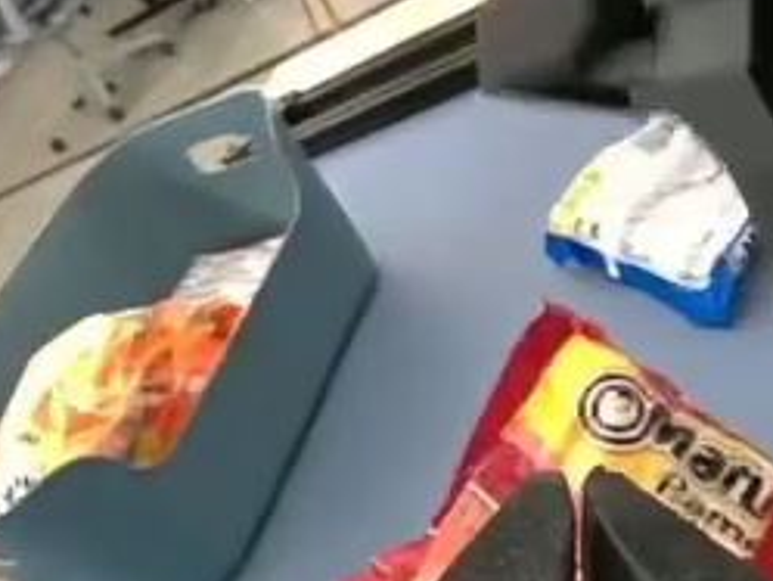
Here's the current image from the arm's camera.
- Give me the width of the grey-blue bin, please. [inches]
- Roughly 9.8in
